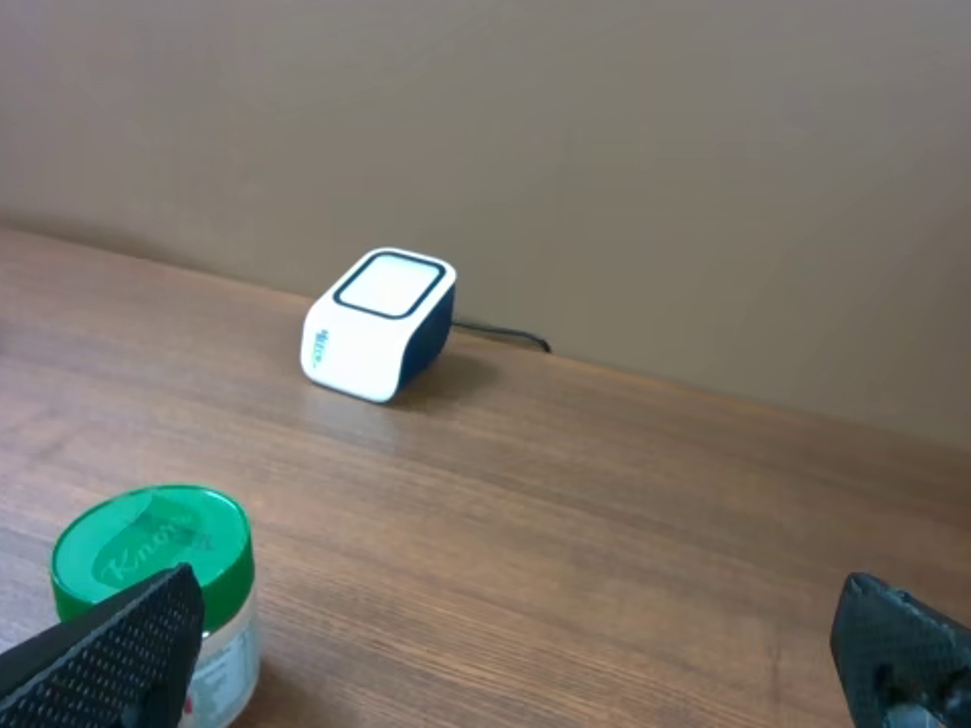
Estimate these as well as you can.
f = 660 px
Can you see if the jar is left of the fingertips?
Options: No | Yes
Yes
